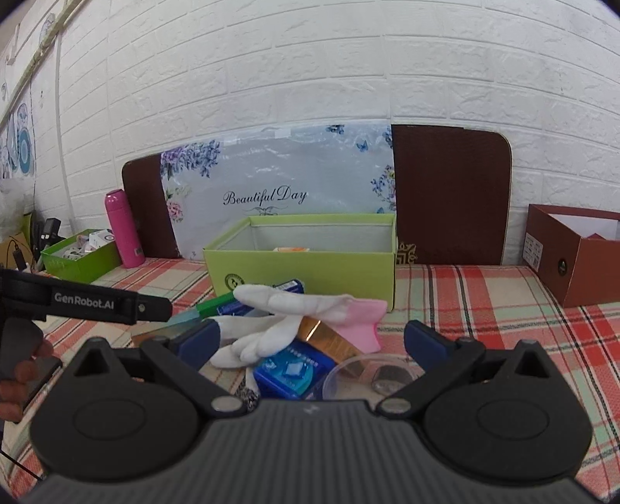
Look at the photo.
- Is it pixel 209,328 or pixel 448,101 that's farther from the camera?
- Pixel 448,101 is deeper.
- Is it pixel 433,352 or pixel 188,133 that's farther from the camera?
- Pixel 188,133 is deeper.
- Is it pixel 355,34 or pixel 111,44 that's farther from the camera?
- Pixel 111,44 is deeper.
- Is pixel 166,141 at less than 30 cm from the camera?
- No.
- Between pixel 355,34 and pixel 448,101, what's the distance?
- It's about 19.7 cm.
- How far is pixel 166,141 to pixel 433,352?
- Approximately 65.9 cm.
